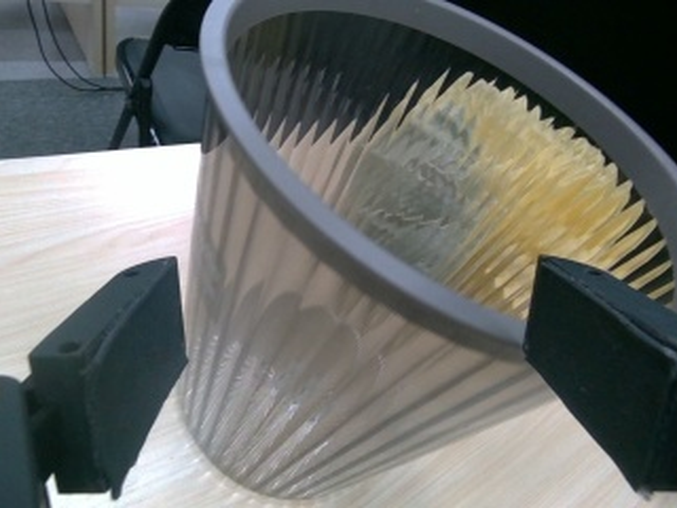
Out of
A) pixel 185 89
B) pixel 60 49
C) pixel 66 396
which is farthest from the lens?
pixel 60 49

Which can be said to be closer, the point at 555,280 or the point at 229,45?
the point at 555,280

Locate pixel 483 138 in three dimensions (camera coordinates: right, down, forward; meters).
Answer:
(0.078, -0.063, 0.253)

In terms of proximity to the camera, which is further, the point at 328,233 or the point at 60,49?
the point at 60,49

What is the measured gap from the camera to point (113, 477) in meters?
0.068

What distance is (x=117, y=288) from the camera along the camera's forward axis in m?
0.081

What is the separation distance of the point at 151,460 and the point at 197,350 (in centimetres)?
12.3

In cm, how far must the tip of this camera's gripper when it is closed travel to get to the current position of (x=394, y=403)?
5.6

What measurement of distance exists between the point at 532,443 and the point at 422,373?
1.122 ft

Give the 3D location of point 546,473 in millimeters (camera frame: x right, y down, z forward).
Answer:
(176, 186, 398)

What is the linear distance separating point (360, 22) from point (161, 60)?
0.842m

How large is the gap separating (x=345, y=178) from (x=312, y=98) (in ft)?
0.175

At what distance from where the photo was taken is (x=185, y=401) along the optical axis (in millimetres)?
288

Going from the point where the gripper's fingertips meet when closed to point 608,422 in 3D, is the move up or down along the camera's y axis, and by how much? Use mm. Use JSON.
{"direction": "down", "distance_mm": 21}

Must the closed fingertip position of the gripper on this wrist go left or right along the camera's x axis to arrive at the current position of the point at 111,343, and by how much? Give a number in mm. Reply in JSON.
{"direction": "left", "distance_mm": 37}

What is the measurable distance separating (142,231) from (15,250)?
3.75 inches

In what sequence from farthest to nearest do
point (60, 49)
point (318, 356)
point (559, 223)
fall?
point (60, 49), point (559, 223), point (318, 356)

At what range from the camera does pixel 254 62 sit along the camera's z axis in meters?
0.193

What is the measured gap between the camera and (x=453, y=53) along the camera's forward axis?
0.251m

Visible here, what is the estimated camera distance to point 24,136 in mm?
1188

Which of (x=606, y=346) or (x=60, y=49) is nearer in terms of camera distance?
(x=606, y=346)

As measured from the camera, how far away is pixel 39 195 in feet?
1.220

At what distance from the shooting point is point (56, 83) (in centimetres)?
134.6

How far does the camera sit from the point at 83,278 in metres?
0.343

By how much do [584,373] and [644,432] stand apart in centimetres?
1.4

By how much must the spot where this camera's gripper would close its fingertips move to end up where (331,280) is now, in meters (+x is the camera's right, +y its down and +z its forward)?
(-0.005, -0.001, 0.004)

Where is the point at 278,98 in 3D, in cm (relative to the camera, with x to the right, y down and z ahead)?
(-2.9, -7.5, 21.8)
